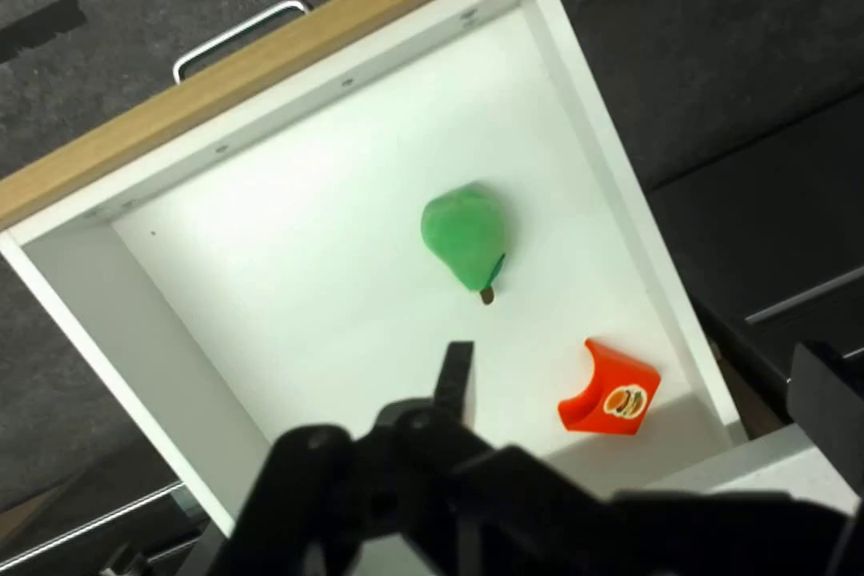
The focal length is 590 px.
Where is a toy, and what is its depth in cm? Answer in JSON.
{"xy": [637, 367], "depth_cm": 51.5}
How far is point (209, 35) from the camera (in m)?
1.10
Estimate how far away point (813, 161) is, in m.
0.84
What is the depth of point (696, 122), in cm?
114.3
